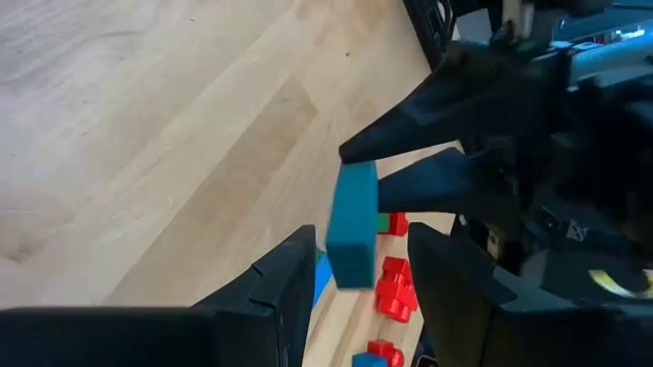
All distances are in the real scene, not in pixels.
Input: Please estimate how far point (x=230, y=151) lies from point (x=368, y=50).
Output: 10.0 inches
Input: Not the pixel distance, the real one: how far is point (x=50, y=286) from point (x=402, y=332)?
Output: 16.5 inches
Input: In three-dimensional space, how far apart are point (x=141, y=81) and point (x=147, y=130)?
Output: 1.3 inches
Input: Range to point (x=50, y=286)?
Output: 7.2 inches
